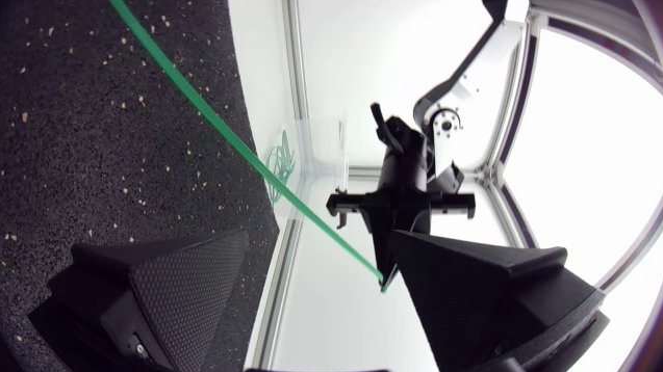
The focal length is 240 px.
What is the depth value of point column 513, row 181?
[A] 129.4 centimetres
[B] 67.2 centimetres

[B] 67.2 centimetres

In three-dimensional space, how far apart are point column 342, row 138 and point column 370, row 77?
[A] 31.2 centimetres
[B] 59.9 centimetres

[A] 31.2 centimetres

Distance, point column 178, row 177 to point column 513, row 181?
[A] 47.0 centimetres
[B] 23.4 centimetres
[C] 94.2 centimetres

[C] 94.2 centimetres

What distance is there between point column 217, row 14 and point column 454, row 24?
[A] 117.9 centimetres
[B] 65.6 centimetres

[B] 65.6 centimetres

